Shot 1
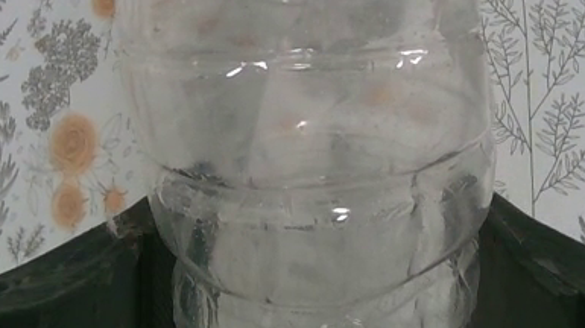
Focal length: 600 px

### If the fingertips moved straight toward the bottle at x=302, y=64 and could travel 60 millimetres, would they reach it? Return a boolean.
false

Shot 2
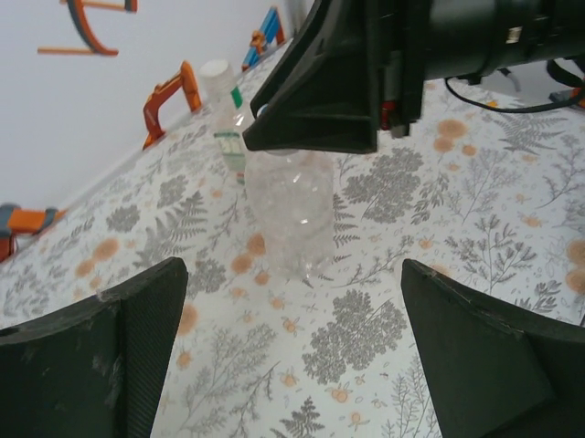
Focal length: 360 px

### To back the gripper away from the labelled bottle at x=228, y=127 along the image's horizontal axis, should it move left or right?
right

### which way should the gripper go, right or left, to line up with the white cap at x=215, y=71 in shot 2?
left

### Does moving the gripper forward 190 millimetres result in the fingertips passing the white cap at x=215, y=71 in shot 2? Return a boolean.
false

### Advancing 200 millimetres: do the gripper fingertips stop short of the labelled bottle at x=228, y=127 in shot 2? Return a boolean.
true

